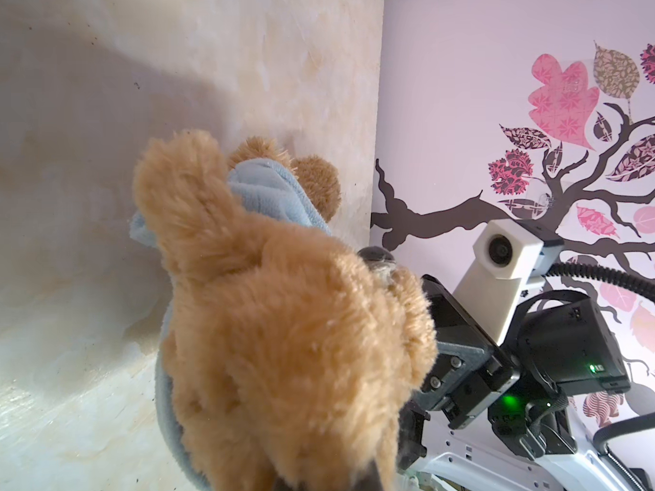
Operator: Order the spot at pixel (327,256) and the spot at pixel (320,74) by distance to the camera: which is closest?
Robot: spot at pixel (327,256)
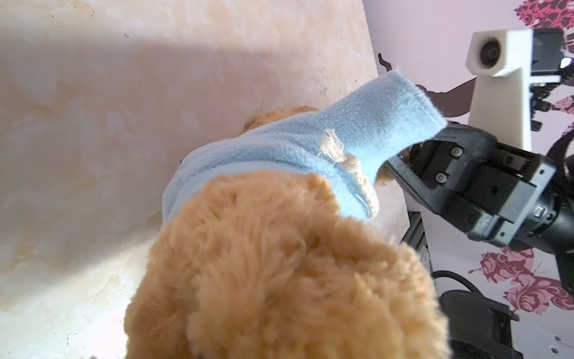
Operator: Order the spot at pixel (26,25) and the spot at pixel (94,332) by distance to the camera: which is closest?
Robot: spot at pixel (26,25)
